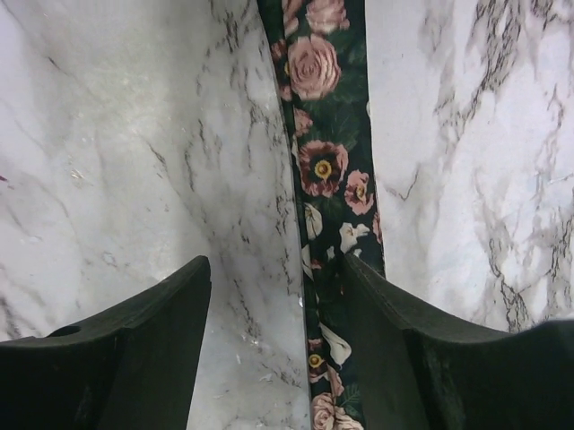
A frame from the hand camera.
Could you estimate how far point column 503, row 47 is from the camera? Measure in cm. 15.6 cm.
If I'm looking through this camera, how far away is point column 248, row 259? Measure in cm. 16.0 cm.
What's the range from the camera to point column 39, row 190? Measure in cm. 14.4 cm.
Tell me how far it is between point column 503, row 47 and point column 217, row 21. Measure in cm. 12.6 cm.
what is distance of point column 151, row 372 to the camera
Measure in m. 0.084 m.
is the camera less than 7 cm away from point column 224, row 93 No.
